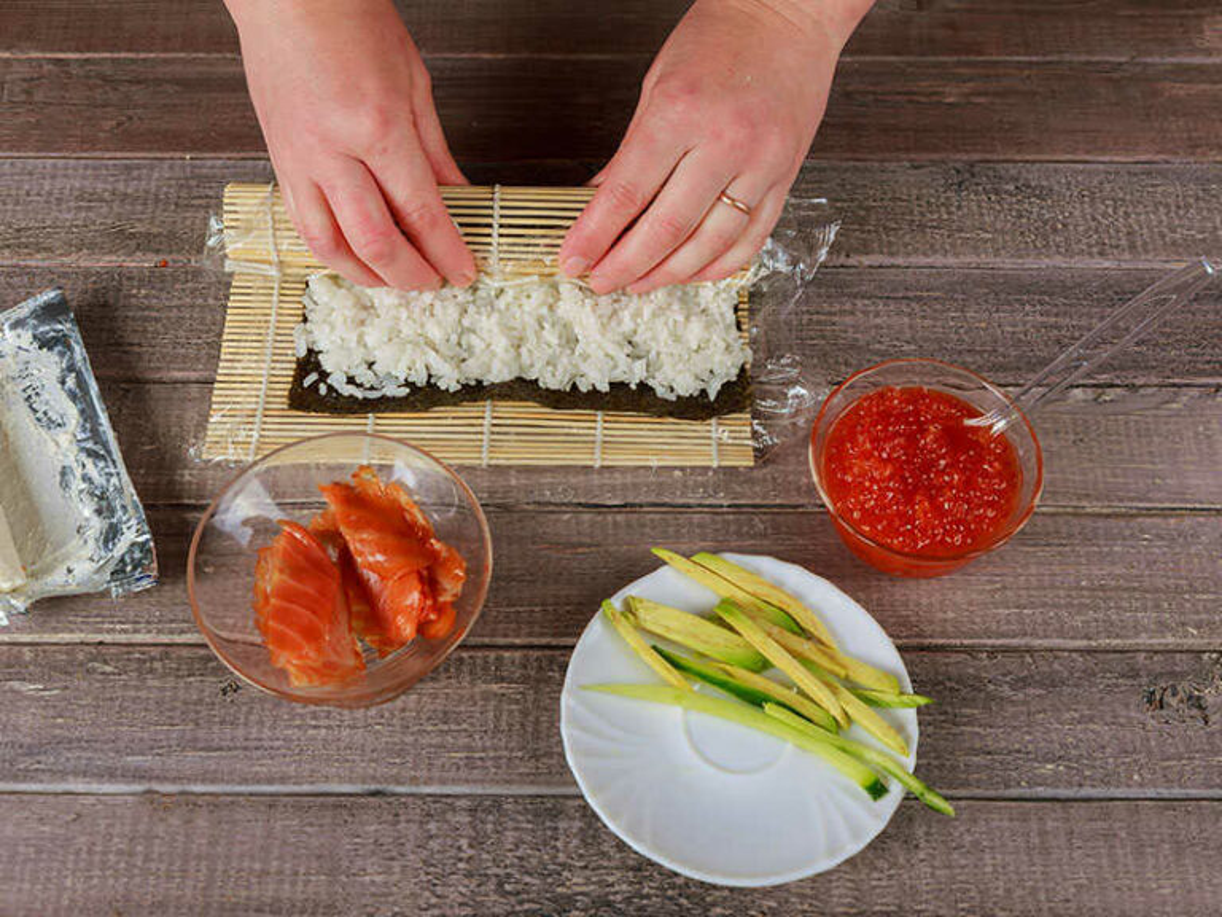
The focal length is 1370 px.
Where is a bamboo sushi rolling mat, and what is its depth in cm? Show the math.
Location: (455, 427)
Edge pixels: (231, 308), (747, 422)
Size in pixels = √((747 − 231)² + (422 − 308)²) = 528 px
Real size ≈ 24.7 cm
Depth = focal length × real size / size in pixels = 1370 × 24.7 / 528 = 64.1 cm
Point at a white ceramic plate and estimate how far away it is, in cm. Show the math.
Location: (719, 761)
Edge pixels: (560, 698), (895, 809)
Size in pixels = √((895 − 560)² + (809 − 698)²) = 353 px
Real size ≈ 14.1 cm
Depth = focal length × real size / size in pixels = 1370 × 14.1 / 353 = 54.7 cm
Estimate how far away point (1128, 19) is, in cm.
77.1
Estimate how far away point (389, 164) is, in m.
0.58
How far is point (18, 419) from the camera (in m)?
0.62
